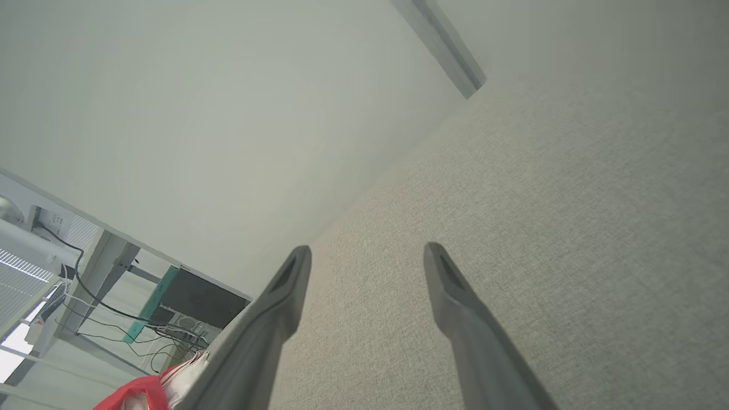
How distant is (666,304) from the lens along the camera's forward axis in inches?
4.92

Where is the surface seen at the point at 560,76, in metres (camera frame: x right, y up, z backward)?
(0.203, 0.131, -0.283)

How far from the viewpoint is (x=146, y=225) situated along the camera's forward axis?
0.74 meters

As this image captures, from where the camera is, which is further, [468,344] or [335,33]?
[335,33]

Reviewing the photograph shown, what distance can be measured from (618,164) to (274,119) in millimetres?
622

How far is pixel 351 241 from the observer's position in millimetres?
382

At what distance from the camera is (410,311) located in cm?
23.4

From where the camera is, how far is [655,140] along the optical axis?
17.0cm

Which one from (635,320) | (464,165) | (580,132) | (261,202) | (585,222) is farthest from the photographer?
(261,202)

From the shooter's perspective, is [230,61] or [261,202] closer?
[230,61]

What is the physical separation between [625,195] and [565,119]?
101mm

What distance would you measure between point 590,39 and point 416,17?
15.07 inches

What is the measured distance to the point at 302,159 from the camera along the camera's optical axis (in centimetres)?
70.3

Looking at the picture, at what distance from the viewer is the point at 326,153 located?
2.305 ft

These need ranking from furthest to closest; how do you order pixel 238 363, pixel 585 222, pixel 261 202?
pixel 261 202 > pixel 585 222 > pixel 238 363

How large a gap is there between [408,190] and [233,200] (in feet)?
1.81

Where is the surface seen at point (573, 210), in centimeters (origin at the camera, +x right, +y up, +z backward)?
(14.1, -0.5, -18.5)

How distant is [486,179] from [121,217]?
0.88 metres

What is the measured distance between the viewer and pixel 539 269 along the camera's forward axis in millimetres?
178

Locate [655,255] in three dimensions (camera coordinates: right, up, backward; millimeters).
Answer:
(149, -27, -137)

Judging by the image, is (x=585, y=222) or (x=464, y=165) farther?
(x=464, y=165)

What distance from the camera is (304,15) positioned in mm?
554

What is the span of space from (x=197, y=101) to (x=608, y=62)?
695 millimetres
